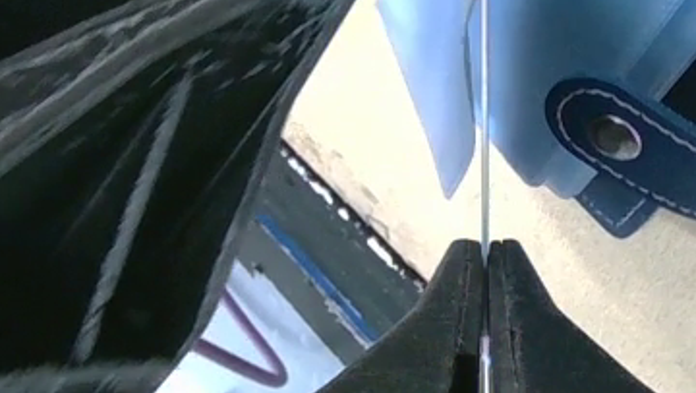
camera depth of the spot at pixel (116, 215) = 13.9 cm
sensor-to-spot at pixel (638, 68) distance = 14.1 cm
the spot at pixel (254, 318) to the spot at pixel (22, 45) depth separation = 36.3 cm
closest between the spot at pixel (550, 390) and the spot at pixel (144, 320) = The spot at pixel (550, 390)
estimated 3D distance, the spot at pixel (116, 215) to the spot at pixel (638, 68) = 9.0 cm
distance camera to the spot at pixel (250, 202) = 15.6 cm
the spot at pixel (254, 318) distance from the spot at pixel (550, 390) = 43.9 cm
